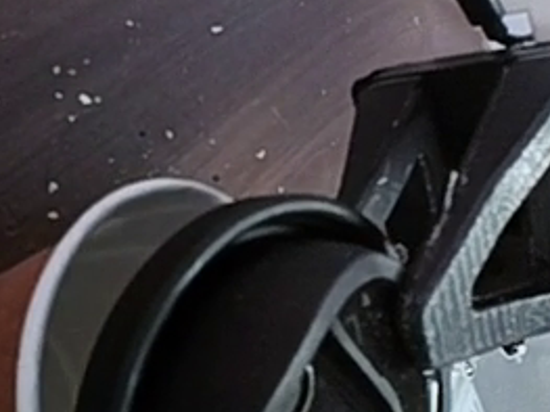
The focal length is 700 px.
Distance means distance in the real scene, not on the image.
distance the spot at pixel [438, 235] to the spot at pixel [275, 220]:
3.3 cm
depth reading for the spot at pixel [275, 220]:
11.7 cm
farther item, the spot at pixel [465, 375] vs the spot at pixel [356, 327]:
The spot at pixel [465, 375]
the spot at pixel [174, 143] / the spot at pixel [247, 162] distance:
4.8 cm
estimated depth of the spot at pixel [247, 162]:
32.5 cm
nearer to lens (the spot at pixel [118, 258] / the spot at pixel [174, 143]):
The spot at pixel [118, 258]
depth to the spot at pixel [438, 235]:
13.0 cm
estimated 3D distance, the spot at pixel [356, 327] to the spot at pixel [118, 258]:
4.6 cm
